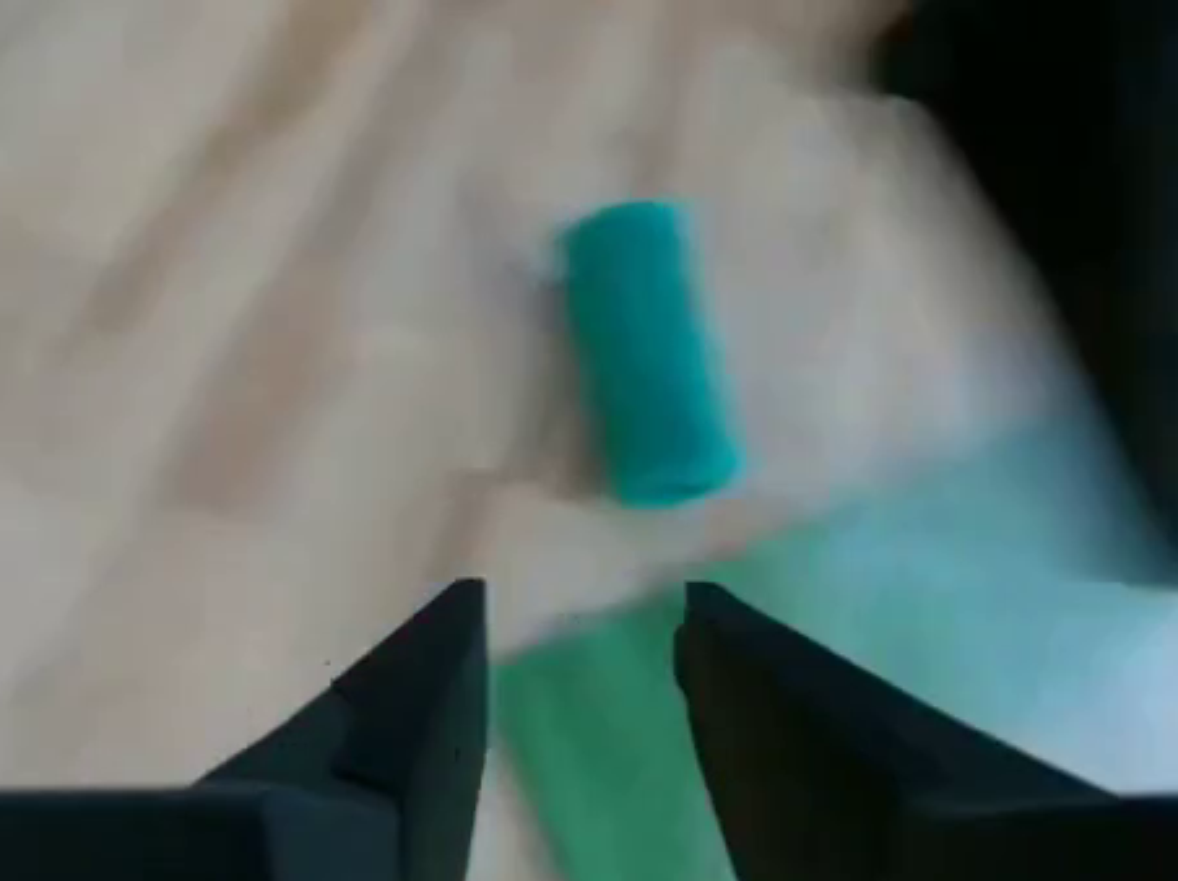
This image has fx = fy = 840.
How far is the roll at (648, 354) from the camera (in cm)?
29.4
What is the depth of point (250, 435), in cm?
26.6
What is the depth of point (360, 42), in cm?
34.5
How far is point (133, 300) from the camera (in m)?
0.273
